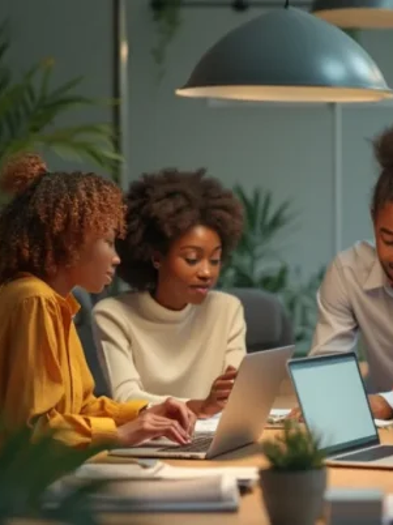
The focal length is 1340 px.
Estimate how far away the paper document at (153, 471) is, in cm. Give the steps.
Opposite edges: (75, 470), (257, 469)
Real size ≈ 30.6 cm
Size in the image = sqrt((257 - 75)^2 + (470 - 469)^2) = 182 px
Distance from the camera = focal length * real size / size in the image = 1340 * 30.6 / 182 = 225.3 cm
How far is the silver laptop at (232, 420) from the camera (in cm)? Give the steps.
Opposite edges: (138, 458), (293, 347)
Real size ≈ 36.7 cm
Size in the image = sqrt((293 - 138)^2 + (458 - 347)^2) = 191 px
Distance from the camera = focal length * real size / size in the image = 1340 * 36.7 / 191 = 257.5 cm
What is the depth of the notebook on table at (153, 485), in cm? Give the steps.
Opposite edges: (48, 487), (239, 487)
Real size ≈ 28.4 cm
Size in the image = 239 - 48 = 191 px
Distance from the camera = focal length * real size / size in the image = 1340 * 28.4 / 191 = 199.2 cm
